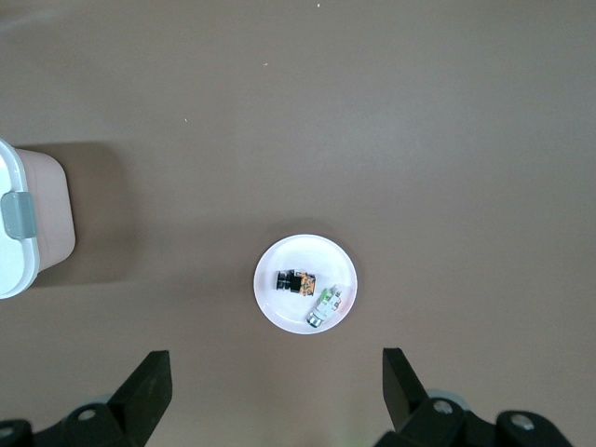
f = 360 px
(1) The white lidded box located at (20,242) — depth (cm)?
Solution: 49.7
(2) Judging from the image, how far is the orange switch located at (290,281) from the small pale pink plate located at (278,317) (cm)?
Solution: 7.7
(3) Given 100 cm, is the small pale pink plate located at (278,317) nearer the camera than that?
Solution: Yes
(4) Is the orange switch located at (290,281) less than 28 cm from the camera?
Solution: No
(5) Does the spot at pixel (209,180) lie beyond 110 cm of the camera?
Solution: No
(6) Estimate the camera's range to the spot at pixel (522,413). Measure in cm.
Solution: 10.0
